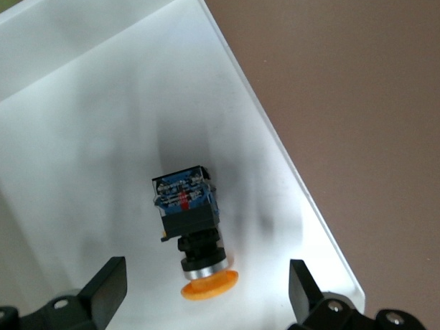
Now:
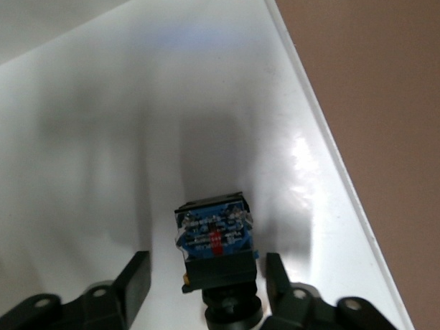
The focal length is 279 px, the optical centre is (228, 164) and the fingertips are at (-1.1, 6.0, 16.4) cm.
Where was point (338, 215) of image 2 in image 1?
[283, 180]
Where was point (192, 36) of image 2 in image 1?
[162, 54]
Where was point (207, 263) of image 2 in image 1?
[178, 216]
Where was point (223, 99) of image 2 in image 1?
[187, 98]
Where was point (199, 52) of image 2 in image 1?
[167, 66]
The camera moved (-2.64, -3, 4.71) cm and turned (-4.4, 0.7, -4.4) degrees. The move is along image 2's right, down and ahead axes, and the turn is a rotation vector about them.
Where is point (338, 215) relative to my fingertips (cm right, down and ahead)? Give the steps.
In image 1: (283, 180)
Lens distortion: small
Without the rotation = (283, 180) rotated by (4.4, -0.7, 4.4) degrees = (279, 163)
Shift in x = 279 − 338 = -59 px
Pixels from centre = 279 − 228 = 51 px
Depth = (focal length × move right − pixels from centre × move ahead) ÷ shift = (279 × (-2.64) − 51 × 4.71) ÷ (-59) = (-736.56 − 240.21) ÷ (-59) = -976.77 ÷ (-59) = 16.6 cm
Right of the camera = (x − centre x) × depth ÷ focal length = (338 − 228) × 16.6 ÷ 279 = 6.5 cm
Down from the camera = (y − centre y) × depth ÷ focal length = (215 − 164) × 16.6 ÷ 279 = 3.0 cm
Offset = (right, down, depth) − fingertips = (6.5, 3.0, 16.6) − (-1.1, 6.0, 16.4) = (7.6, -3.0, 0.2) cm
Between the fingers? no
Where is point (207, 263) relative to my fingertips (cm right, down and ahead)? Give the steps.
In image 1: (178, 216)
Lens distortion: small
Without the rotation = (178, 216) rotated by (4.4, -0.7, 4.4) degrees = (172, 190)
Shift in y = 190 − 263 = -73 px
Pixels from centre = 190 − 164 = 26 px
Depth = (focal length × move down − pixels from centre × move ahead) ÷ shift = (279 × (-3) − 26 × 4.71) ÷ (-73) = (-837 − 122.46) ÷ (-73) = -959.46 ÷ (-73) = 13.1 cm
Right of the camera = (x − centre x) × depth ÷ focal length = (207 − 228) × 13.1 ÷ 279 = -1.0 cm
Down from the camera = (y − centre y) × depth ÷ focal length = (263 − 164) × 13.1 ÷ 279 = 4.6 cm
Offset = (right, down, depth) − fingertips = (-1.0, 4.6, 13.1) − (-1.1, 6.0, 16.4) = (0.1, -1.4, -3.3) cm
Between the fingers? maybe
